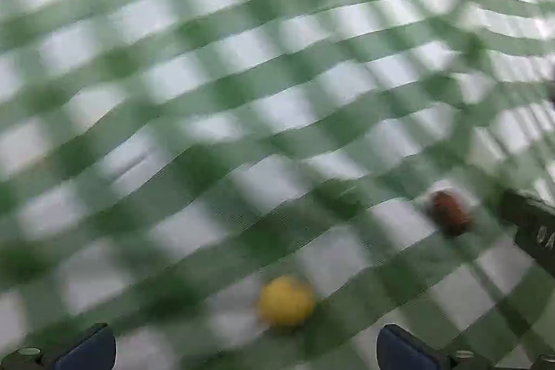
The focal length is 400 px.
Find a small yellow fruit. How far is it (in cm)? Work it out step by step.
Pixel: (286, 300)
Endpoints: (260, 290), (311, 316)
Size in pixels = sqrt((311 - 260)^2 + (316 - 290)^2) = 57 px
Actual size ≈ 2.9 cm
Distance from the camera = focal length * actual size / size in pixels = 400 * 2.9 / 57 = 20.4 cm
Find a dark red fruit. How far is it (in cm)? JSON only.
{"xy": [449, 211], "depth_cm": 24.3}
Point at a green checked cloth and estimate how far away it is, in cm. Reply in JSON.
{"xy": [98, 85], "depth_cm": 27.1}
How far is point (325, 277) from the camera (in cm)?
20.9
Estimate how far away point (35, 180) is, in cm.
23.9
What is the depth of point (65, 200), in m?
0.234
